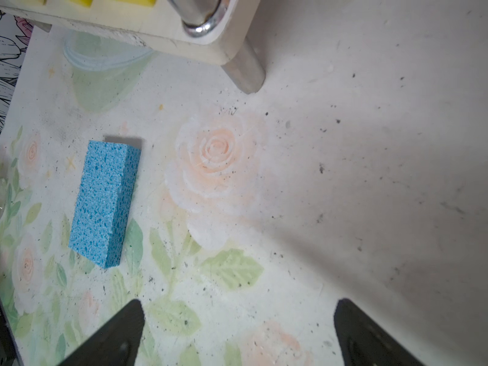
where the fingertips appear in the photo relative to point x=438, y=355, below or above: above
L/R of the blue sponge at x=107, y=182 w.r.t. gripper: left
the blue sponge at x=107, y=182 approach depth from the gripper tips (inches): 5.5
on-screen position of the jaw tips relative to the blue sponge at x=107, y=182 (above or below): below
